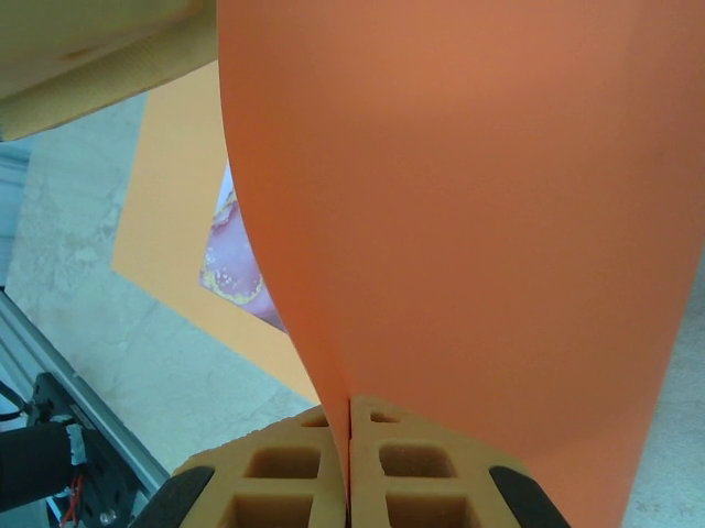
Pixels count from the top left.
Comparing the spot at (262, 510) and the spot at (572, 438), the smaller distance from the camera belongs to the spot at (262, 510).
The direct distance between the spot at (572, 438) and the spot at (127, 431) works out to thirty-five centimetres.
For the spot at (68, 471) versus the spot at (415, 370), the deeper object is the spot at (68, 471).
The camera sees the spot at (549, 398) at a depth of sixteen centimetres.
The range from the camera to the spot at (514, 171) is seventeen centimetres.
Along the camera's viewing axis, the spot at (127, 431) is thirty-six centimetres out.
